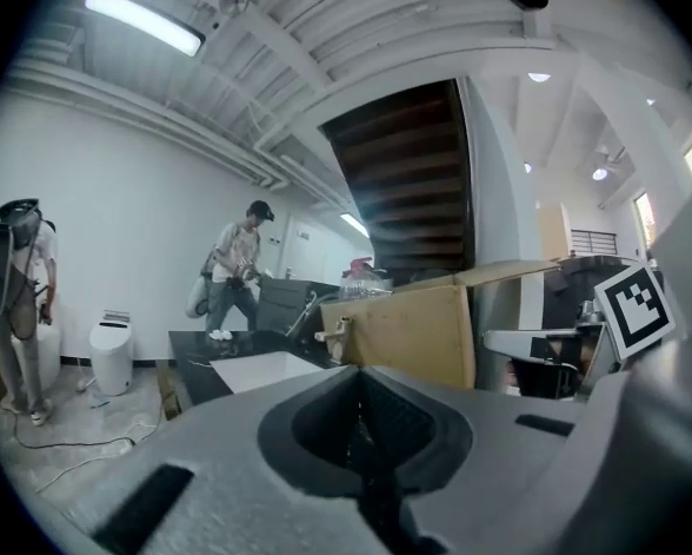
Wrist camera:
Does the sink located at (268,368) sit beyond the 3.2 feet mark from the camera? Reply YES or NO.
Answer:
NO
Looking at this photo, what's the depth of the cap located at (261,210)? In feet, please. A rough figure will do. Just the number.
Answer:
5
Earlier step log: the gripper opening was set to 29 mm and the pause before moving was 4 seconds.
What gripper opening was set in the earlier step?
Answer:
The gripper opening was set to 29 mm.
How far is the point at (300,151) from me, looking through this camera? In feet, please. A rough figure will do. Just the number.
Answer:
7
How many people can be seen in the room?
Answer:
Two people can be seen in the room.
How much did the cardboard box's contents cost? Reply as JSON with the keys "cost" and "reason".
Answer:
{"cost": null, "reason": "a photo can't show what the contents cost"}
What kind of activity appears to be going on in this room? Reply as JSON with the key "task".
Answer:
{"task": "people wearing backpack-like gear seem to be working or practising tasks in a room with bathroom fixtures"}
